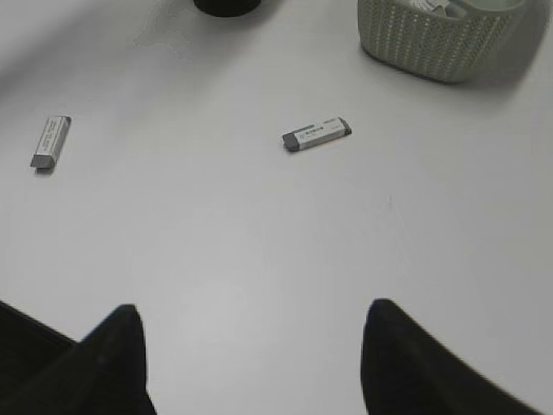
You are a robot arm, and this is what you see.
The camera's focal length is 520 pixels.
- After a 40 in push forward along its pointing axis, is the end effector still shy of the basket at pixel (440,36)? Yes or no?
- no
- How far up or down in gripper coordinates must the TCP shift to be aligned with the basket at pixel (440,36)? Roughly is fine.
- 4 cm up
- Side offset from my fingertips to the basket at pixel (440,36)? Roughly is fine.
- 16 cm to the right
